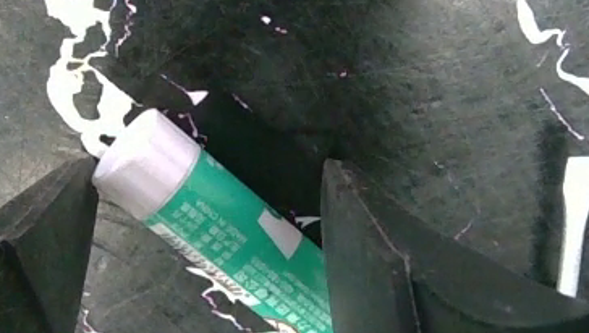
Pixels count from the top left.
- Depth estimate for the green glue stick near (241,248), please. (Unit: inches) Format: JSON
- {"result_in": 5.6}
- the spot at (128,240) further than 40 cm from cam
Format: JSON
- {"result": false}
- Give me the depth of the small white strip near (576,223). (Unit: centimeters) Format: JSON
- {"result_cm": 16.1}
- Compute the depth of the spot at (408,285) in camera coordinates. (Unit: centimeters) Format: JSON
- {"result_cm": 8.2}
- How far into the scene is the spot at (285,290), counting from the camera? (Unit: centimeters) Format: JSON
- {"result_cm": 14.7}
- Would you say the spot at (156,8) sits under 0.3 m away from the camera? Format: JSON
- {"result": true}
